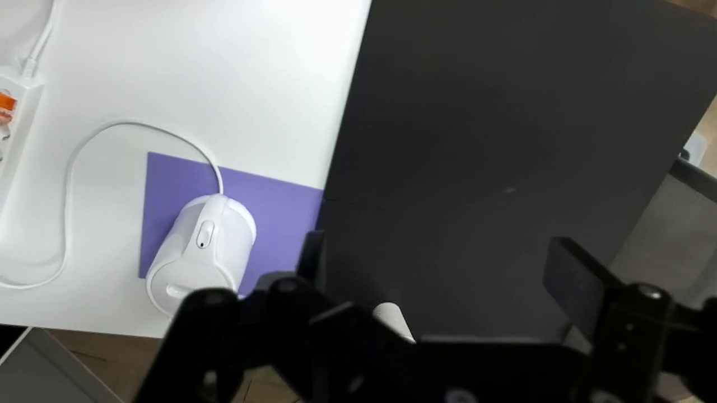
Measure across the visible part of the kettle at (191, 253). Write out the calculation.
Real size ≈ 12.8 cm
Opposite edges: (164, 240), (242, 279)
Size in the image = √((242 − 164)² + (279 − 240)²) = 87 px
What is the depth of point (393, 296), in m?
0.835
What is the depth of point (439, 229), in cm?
77.0
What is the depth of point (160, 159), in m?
0.669
